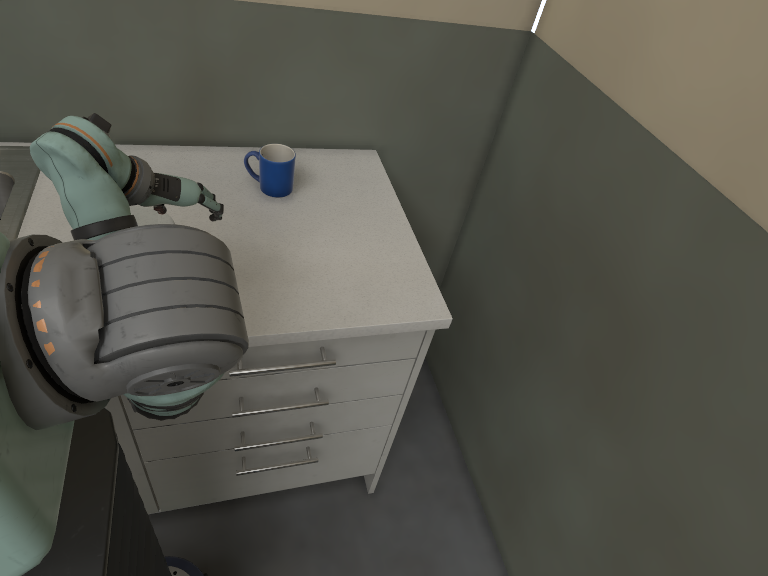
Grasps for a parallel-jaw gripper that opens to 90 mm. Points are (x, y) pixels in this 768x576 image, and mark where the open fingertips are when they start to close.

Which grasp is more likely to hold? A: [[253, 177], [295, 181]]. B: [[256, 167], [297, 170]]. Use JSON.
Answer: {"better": "B", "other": "misses"}

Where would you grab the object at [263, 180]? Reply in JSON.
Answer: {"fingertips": [[255, 166], [296, 171]]}

